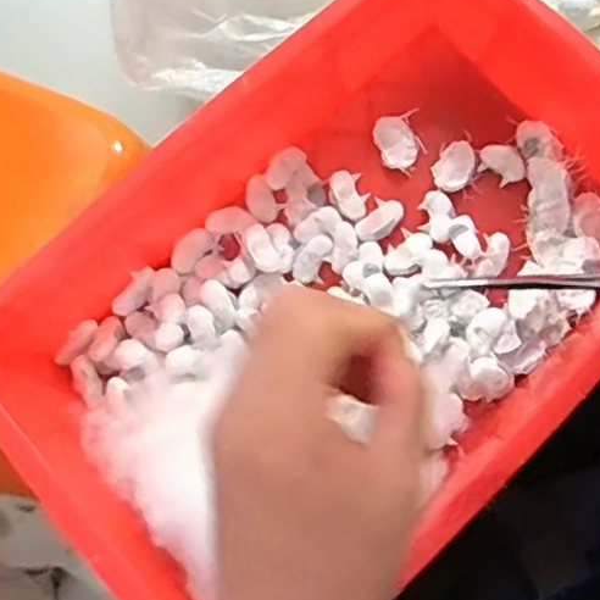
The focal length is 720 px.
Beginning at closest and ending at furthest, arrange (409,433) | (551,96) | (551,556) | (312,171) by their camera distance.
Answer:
1. (409,433)
2. (551,556)
3. (551,96)
4. (312,171)

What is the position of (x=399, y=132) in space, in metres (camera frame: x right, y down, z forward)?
(0.066, -0.111, 0.467)

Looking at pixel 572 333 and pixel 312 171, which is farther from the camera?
pixel 312 171

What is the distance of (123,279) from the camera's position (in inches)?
18.52

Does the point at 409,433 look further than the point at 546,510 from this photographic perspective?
No

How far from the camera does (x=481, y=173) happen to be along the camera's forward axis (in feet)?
1.498

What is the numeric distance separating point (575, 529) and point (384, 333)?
0.697ft

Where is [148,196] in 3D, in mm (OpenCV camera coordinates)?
(-91, -65, 455)

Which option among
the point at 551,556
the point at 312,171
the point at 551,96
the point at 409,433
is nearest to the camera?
the point at 409,433

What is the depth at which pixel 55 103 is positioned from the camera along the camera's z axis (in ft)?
2.256

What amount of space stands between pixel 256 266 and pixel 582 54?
23.0 centimetres

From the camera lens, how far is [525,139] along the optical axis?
458mm

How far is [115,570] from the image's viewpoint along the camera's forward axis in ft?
1.218

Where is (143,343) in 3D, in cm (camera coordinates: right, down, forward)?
(-9.2, 2.4, 46.3)

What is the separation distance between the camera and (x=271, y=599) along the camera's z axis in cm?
24.5

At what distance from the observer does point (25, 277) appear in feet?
1.393

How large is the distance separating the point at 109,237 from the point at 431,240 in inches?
7.70

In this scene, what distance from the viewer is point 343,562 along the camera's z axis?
24.4 cm

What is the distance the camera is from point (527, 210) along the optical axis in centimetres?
45.2

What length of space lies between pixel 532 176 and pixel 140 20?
41.6 cm

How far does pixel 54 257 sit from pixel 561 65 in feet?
1.023

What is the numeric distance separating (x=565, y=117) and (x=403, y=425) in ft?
0.884
